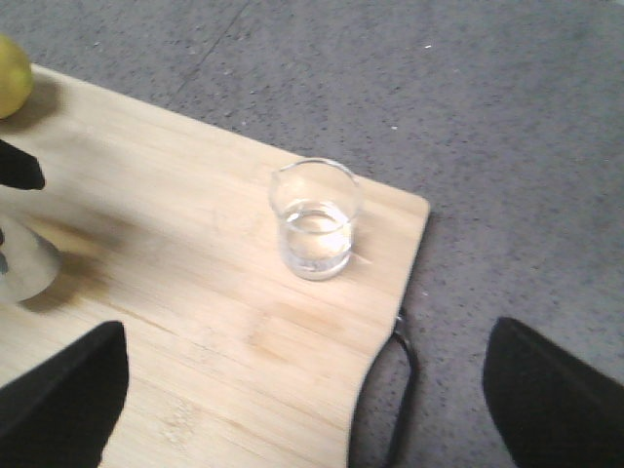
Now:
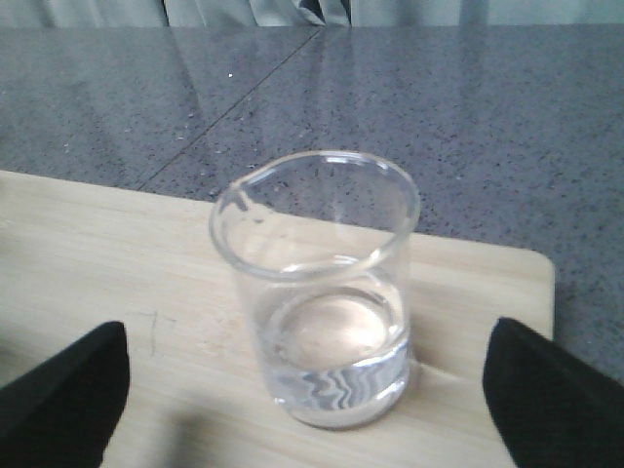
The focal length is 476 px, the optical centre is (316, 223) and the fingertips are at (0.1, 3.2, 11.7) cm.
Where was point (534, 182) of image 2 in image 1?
[439, 139]
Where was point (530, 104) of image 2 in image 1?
[456, 66]
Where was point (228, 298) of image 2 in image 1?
[254, 206]
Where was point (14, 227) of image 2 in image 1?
[98, 134]
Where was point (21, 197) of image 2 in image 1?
[93, 106]
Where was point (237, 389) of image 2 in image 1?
[265, 257]
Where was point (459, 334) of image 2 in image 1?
[374, 241]
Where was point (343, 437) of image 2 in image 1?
[316, 284]
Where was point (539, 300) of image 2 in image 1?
[417, 227]
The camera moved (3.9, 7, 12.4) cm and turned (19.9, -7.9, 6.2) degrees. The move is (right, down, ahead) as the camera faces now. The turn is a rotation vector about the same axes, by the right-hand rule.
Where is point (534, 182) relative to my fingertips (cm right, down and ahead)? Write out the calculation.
Match in image 1: (439, 139)
Lens distortion: small
Without the rotation = (439, 139) rotated by (-19.9, 7.9, -6.2) degrees = (510, 289)
Disparity in y = 289 − 182 = 107 px
Pixels from centre = 289 − 223 = 66 px
Depth = (focal length × move down − pixels from centre × move ahead) ÷ disparity = (476 × 7 − 66 × 12.4) ÷ 107 = (3332 − 818.4) ÷ 107 = 2513.6 ÷ 107 = 23.5 cm
Right of the camera = (x − centre x) × depth ÷ focal length = (534 − 316) × 23.5 ÷ 476 = 10.8 cm
Down from the camera = (y − centre y) × depth ÷ focal length = (182 − 223) × 23.5 ÷ 476 = -2.0 cm
Offset = (right, down, depth) − fingertips = (10.8, -2.0, 23.5) − (0.1, 3.2, 11.7) = (10.7, -5.2, 11.8) cm
Between the fingers? no
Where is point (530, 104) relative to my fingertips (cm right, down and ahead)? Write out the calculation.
Match in image 1: (456, 66)
Lens distortion: small
Without the rotation = (456, 66) rotated by (-19.9, 7.9, -6.2) degrees = (512, 216)
Disparity in y = 216 − 104 = 112 px
Pixels from centre = 216 − 223 = -7 px
Depth = (focal length × move down − pixels from centre × move ahead) ÷ disparity = (476 × 7 − (-7) × 12.4) ÷ 112 = (3332 − (-86.8)) ÷ 112 = 3418.8 ÷ 112 = 30.5 cm
Right of the camera = (x − centre x) × depth ÷ focal length = (530 − 316) × 30.5 ÷ 476 = 13.7 cm
Down from the camera = (y − centre y) × depth ÷ focal length = (104 − 223) × 30.5 ÷ 476 = -7.6 cm
Offset = (right, down, depth) − fingertips = (13.7, -7.6, 30.5) − (0.1, 3.2, 11.7) = (13.6, -10.8, 18.8) cm
Between the fingers? no
